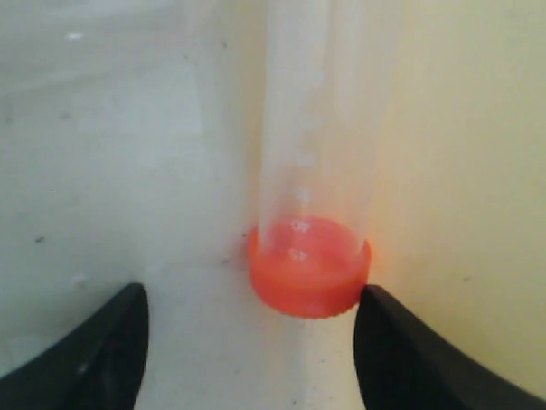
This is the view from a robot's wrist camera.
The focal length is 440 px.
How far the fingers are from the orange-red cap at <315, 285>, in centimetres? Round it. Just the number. 2
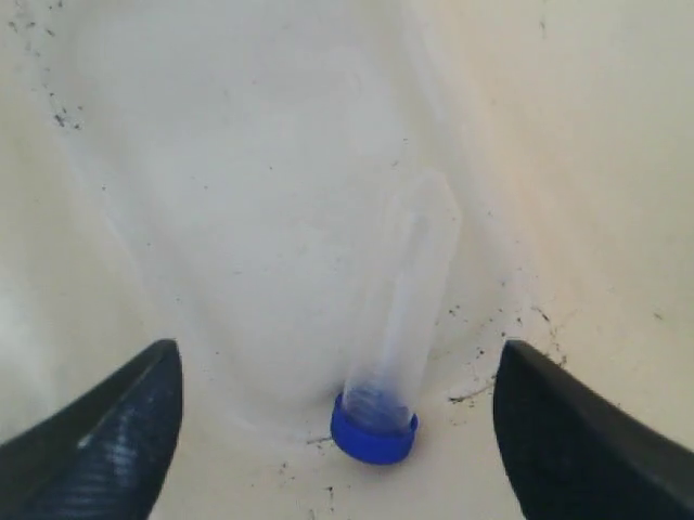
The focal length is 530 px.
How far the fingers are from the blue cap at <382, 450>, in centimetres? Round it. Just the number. 10
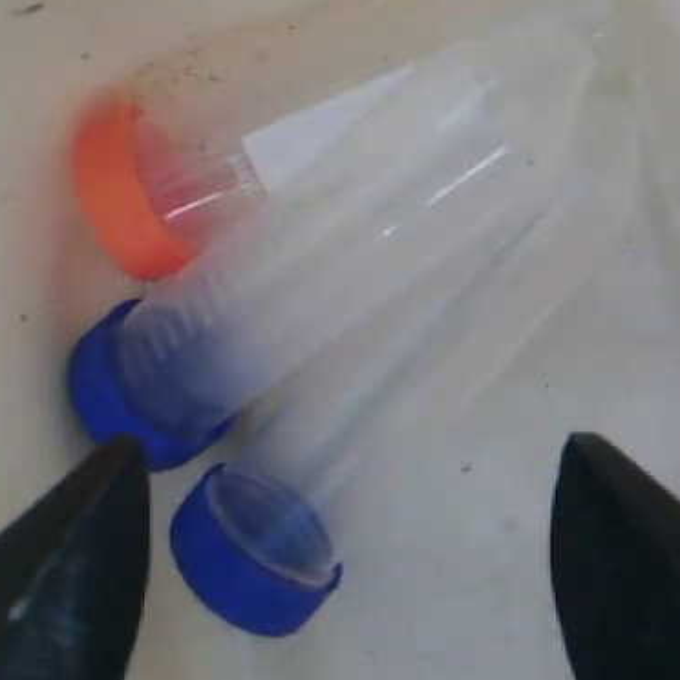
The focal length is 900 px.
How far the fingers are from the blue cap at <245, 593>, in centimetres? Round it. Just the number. 6
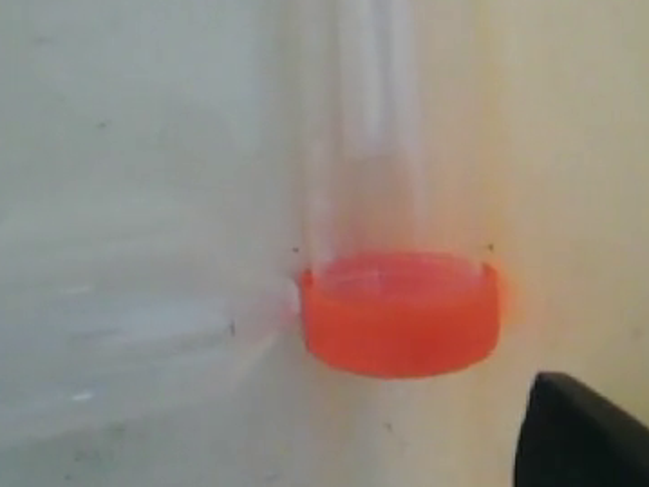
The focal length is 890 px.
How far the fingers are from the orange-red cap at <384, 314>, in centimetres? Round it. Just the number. 4
